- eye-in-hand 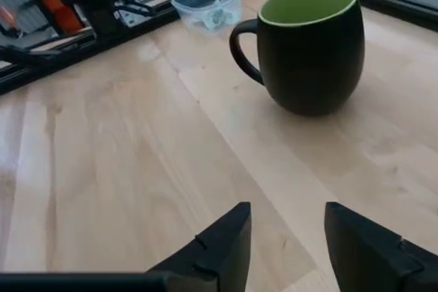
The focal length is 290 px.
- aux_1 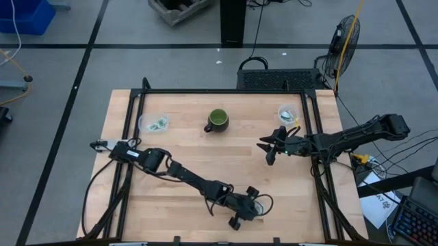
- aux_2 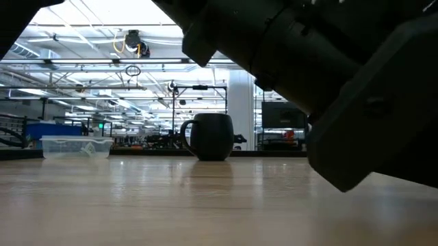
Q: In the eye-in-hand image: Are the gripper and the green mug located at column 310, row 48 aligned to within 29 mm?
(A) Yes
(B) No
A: B
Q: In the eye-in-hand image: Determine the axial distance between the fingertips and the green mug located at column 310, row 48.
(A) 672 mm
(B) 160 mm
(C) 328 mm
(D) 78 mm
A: B
